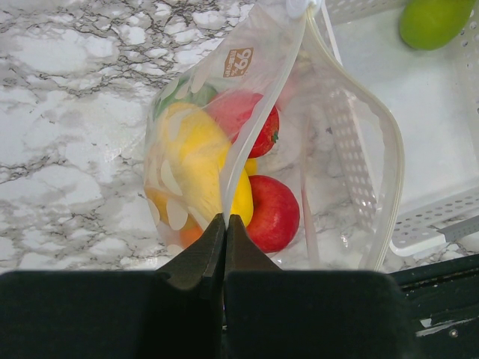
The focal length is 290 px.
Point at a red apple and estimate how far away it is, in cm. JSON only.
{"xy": [272, 228], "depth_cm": 25.4}
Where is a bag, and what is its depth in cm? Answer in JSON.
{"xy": [318, 212], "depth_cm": 38.9}
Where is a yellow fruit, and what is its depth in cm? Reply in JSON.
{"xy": [195, 145], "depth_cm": 21.2}
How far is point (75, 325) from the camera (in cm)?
2.9
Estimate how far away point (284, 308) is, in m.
0.03
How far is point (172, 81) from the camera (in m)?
0.34
